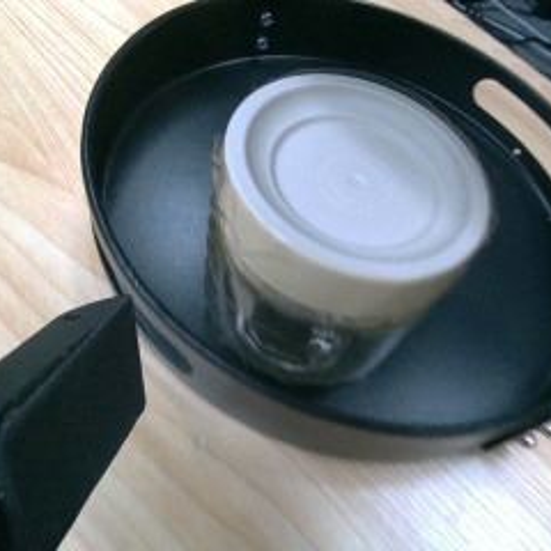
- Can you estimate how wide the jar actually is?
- Something like 10 cm.
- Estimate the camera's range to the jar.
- Somewhere near 14 cm.
